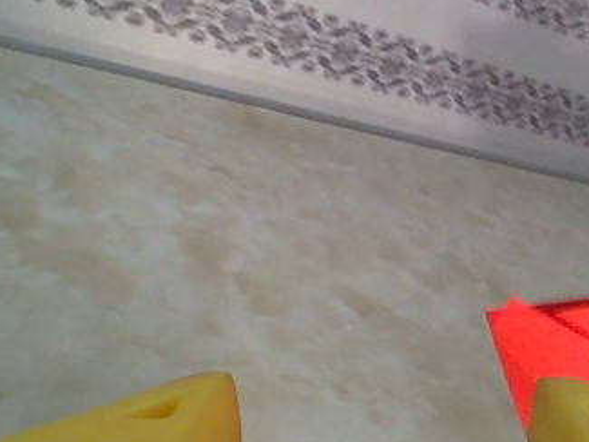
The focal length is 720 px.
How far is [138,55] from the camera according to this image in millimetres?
685

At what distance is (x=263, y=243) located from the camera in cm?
57.1

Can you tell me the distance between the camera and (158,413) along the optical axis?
0.281 feet

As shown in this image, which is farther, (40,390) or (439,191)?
(439,191)

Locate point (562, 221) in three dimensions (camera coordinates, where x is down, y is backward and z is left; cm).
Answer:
(0.2, -80.4, -31.2)

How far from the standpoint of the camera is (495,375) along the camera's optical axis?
22.19 inches

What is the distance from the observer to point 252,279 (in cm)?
53.7

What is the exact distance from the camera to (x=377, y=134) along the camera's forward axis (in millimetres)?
807

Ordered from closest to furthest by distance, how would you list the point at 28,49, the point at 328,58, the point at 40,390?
1. the point at 40,390
2. the point at 28,49
3. the point at 328,58

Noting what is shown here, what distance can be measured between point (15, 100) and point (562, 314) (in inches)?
18.06

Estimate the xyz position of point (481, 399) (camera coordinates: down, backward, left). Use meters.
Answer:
(0.134, -0.538, -0.141)

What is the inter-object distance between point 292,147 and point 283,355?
252 mm

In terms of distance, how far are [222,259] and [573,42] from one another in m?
0.511

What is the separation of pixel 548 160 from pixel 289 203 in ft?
1.474

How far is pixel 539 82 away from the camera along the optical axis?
2.683ft

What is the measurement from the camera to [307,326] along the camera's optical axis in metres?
0.524

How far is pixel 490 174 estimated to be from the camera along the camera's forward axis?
0.816 m

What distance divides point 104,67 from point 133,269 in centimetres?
25.6

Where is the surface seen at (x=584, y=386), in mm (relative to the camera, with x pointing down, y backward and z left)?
(21, -87, -36)

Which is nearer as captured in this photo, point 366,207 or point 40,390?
point 40,390

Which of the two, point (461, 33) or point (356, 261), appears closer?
point (356, 261)

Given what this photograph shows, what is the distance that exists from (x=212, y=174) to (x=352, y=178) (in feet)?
0.493

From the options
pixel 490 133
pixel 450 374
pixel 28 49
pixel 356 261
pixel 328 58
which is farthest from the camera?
pixel 490 133
